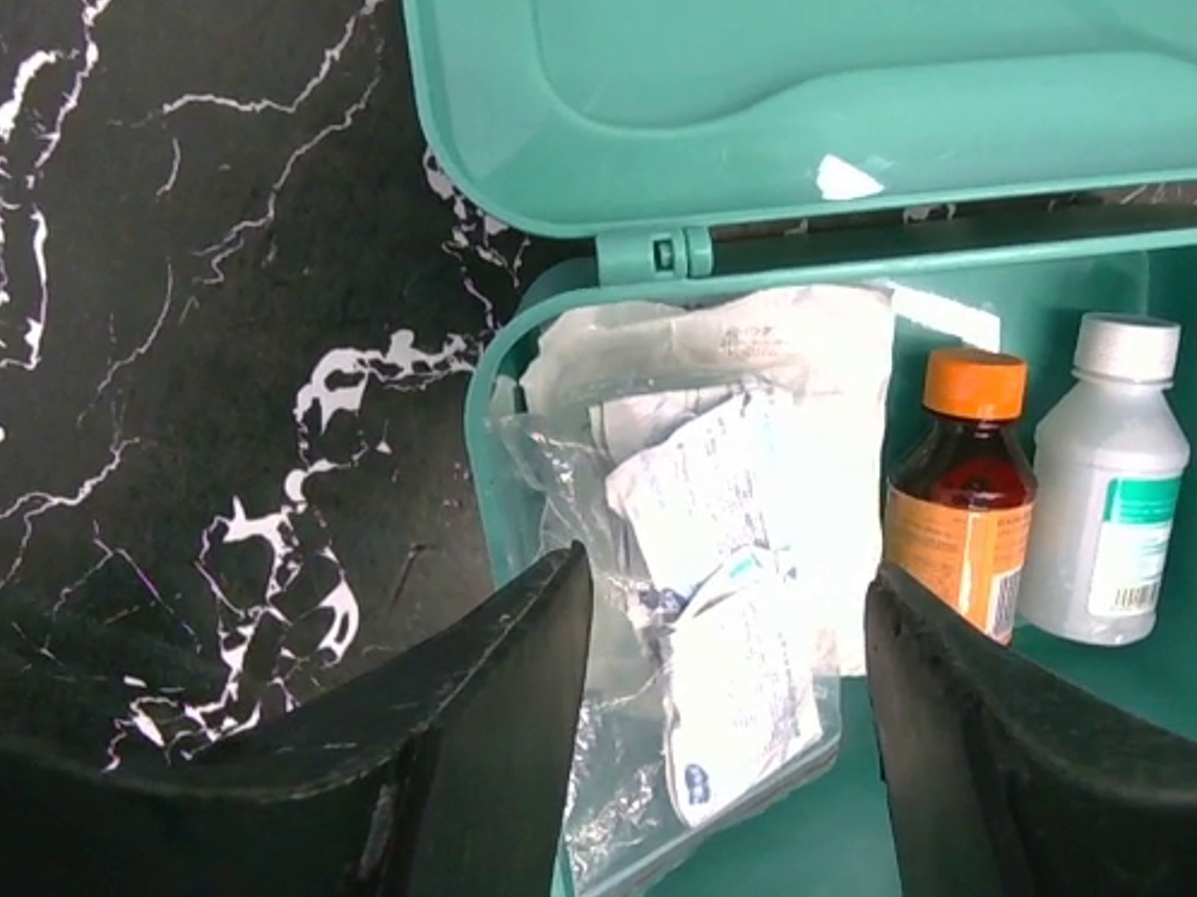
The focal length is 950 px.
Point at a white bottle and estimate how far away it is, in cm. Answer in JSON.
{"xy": [1114, 450], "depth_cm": 27.9}
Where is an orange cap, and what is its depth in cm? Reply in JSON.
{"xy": [969, 385], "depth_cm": 27.1}
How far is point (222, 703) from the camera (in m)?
0.296
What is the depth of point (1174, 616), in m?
0.306
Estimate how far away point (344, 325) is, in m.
0.271
